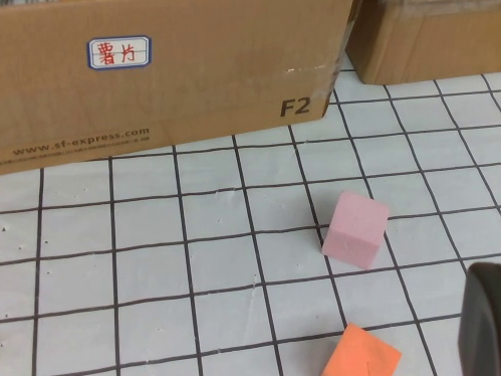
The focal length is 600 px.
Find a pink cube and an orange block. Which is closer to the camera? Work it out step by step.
Pink cube: at (356, 227), depth ≈ 39.7 cm
Orange block: at (363, 361), depth ≈ 34.0 cm
Depths: 34.0 < 39.7
Closer: orange block
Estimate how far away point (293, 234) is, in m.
0.43
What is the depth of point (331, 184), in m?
0.46
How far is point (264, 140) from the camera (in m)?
0.48
